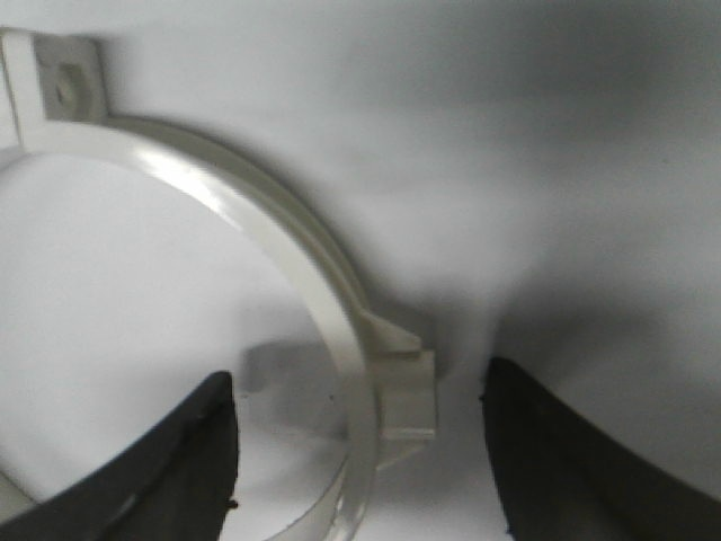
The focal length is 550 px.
what depth is point (429, 357) at
(A) 0.053 metres
(B) 0.242 metres
(C) 0.113 metres
(D) 0.521 metres
Answer: (C)
How far apart are point (148, 74) and point (180, 60) in real space, point to point?
Answer: 0.008 metres
Say the depth of point (106, 78).
(A) 0.113 metres
(B) 0.236 metres
Answer: (A)
Report the depth value at point (490, 257).
(A) 0.113 metres
(B) 0.069 metres
(C) 0.026 metres
(D) 0.043 metres
Answer: (A)
How far does the camera sit from point (180, 60)?
(A) 0.217 metres
(B) 0.110 metres
Answer: (B)
Please report the distance between the lens and point (44, 212).
(A) 0.210 metres
(B) 0.122 metres
(C) 0.071 metres
Answer: (B)
